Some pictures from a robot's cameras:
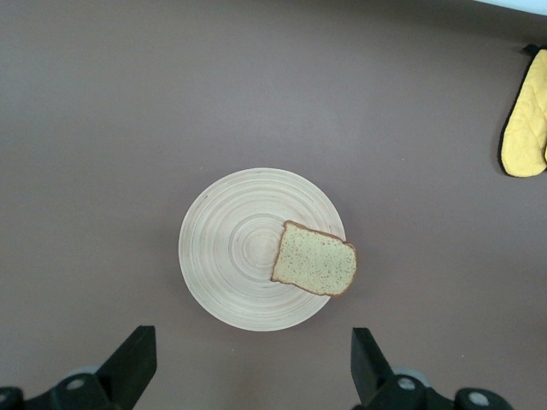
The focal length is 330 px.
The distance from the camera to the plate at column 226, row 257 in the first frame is 0.618 meters.
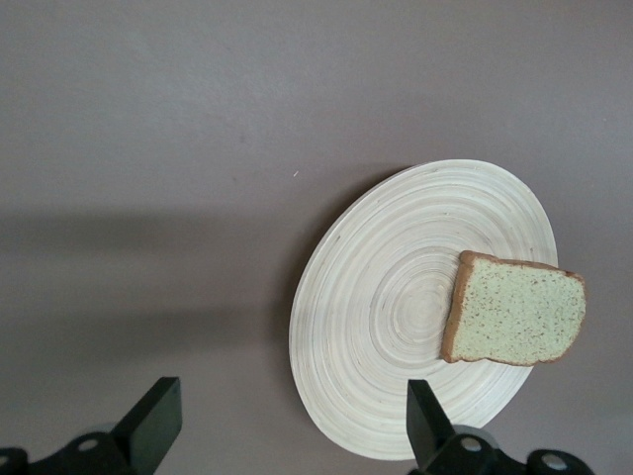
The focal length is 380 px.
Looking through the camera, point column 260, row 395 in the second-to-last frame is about 0.662 meters away.
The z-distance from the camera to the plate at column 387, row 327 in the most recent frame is 0.375 meters.
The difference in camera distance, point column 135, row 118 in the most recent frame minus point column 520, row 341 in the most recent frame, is -0.123 meters.
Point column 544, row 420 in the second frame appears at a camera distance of 0.515 meters.
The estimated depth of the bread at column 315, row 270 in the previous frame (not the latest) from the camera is 0.587 meters.
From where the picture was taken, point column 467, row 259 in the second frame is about 0.375 meters away.
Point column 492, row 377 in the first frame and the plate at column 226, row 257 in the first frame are 0.585 meters apart.
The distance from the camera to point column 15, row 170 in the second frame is 0.252 meters.
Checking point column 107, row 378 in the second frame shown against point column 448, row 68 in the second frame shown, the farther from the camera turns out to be point column 448, row 68 in the second frame shown.
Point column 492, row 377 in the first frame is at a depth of 0.660 meters.
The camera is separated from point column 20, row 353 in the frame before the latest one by 0.645 meters.
